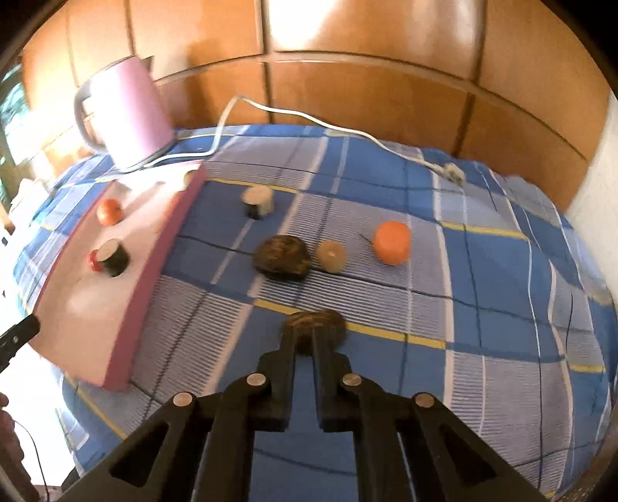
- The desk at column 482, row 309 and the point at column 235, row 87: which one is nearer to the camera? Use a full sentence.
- Comparing the desk at column 482, row 309 and the point at column 235, row 87, the smaller distance from the camera belongs to the desk at column 482, row 309.
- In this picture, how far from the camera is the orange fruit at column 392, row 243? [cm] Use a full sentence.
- Judging by eye, the orange fruit at column 392, row 243 is 19.2 centimeters from the camera.
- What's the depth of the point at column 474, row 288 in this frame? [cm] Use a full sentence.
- The z-distance from the camera to the point at column 474, row 288 is 19.4 centimeters.
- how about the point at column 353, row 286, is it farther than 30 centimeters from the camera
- no
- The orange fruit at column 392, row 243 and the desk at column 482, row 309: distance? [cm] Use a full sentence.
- The actual distance between the orange fruit at column 392, row 243 and the desk at column 482, row 309 is close to 11.5 centimeters.
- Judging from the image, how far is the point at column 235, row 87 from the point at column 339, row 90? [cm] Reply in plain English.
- Straight-line distance, the point at column 235, row 87 to the point at column 339, row 90: 21.7 centimeters.
